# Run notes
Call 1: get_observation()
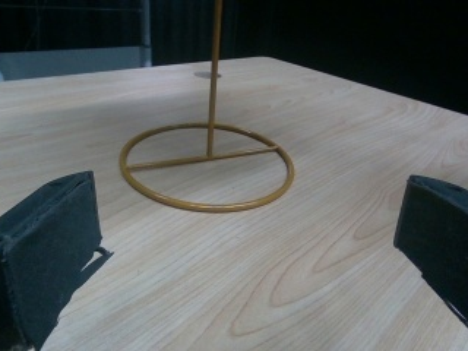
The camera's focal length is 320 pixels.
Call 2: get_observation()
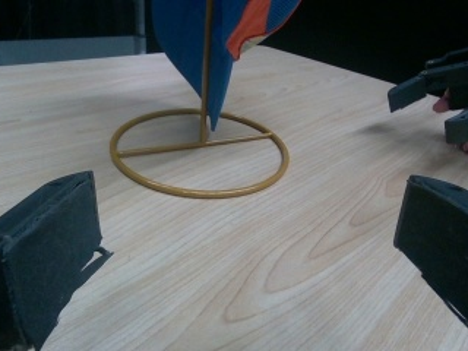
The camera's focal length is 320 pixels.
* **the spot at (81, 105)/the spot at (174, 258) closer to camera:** the spot at (174, 258)
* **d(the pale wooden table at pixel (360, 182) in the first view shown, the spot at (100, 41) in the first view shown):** 195.5 centimetres
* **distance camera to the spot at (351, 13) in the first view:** 135.6 centimetres
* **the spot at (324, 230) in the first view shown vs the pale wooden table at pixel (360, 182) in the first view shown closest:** the spot at (324, 230) in the first view shown
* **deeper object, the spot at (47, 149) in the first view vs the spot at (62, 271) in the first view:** the spot at (47, 149) in the first view
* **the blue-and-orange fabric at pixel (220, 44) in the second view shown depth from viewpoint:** 23.1 centimetres
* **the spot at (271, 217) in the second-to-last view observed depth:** 23.6 centimetres
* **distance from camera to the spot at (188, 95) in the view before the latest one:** 45.6 centimetres
